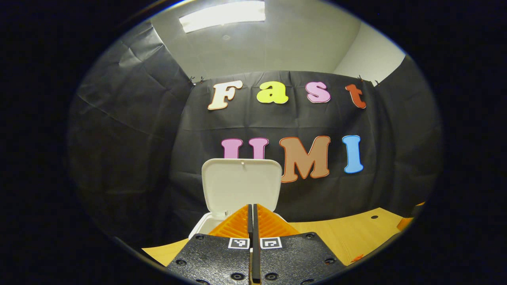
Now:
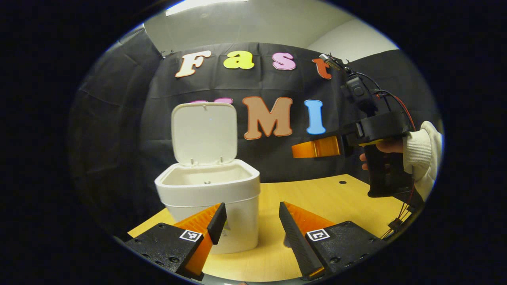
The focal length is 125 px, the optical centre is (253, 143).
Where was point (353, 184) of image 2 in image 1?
[385, 217]
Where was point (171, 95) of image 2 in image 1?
[204, 129]
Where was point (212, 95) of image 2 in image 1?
[247, 134]
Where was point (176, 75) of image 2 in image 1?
[208, 107]
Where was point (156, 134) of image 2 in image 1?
[188, 167]
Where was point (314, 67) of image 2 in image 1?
[348, 96]
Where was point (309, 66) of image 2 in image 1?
[343, 96]
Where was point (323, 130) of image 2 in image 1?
[361, 167]
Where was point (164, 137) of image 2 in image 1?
[196, 171]
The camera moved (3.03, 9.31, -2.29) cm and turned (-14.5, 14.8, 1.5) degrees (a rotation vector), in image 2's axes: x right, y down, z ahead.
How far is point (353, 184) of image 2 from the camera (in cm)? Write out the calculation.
In image 1: (385, 217)
Lens distortion: too large to triangulate
Depth ≈ 56.4 cm
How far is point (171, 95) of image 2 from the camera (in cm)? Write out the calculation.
In image 1: (204, 129)
Lens distortion: too large to triangulate
Depth ≈ 68.0 cm
